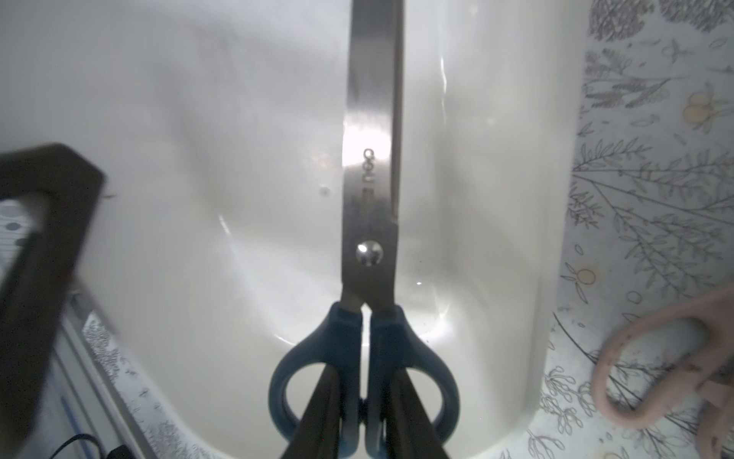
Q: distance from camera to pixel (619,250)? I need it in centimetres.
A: Roughly 14.3 centimetres from the viewpoint.
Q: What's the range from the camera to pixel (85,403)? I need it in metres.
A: Close to 0.299 metres.
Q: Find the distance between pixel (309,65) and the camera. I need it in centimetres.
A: 12.5 centimetres, roughly.
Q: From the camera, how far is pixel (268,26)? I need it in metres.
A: Maybe 0.122 metres.
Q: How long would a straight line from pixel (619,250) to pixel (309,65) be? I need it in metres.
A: roughly 0.190 metres
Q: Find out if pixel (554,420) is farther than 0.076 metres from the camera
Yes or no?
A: Yes.
